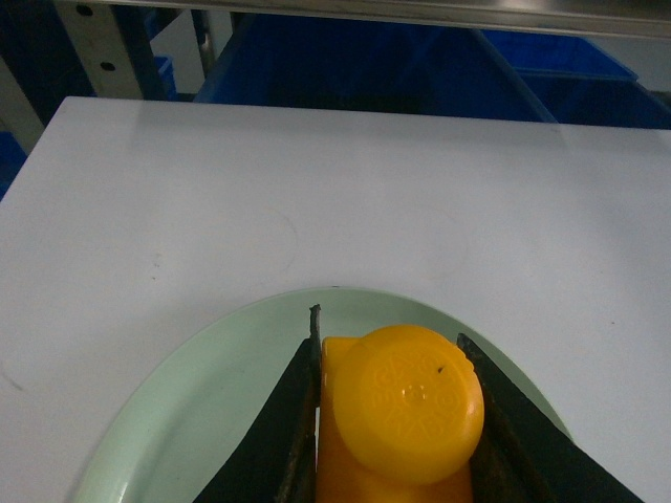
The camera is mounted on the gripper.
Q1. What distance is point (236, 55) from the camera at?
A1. Somewhere near 48.6 centimetres.

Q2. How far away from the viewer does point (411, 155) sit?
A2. That's 28.6 centimetres.

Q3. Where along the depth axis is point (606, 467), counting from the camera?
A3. That's 18.0 centimetres.

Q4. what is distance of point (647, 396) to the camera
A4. Point (647, 396) sits about 19.9 centimetres away.

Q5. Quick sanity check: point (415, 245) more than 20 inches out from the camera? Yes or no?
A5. no

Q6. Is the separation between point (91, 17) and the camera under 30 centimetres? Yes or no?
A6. no

